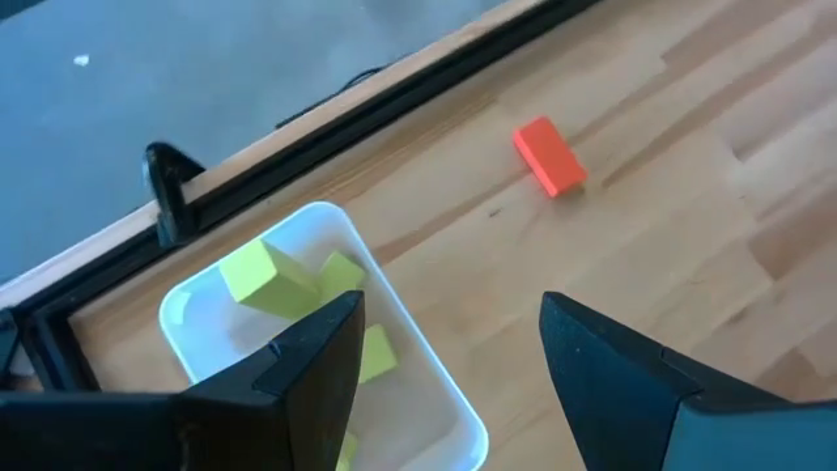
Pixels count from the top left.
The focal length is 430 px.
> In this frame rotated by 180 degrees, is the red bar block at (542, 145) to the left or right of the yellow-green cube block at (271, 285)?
left
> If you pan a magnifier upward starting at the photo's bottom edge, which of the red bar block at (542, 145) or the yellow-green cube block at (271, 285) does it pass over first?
the yellow-green cube block
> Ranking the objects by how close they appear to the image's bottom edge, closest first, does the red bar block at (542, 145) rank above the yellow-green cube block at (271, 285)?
no
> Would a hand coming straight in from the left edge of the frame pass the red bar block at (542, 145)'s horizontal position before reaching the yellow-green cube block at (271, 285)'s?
no
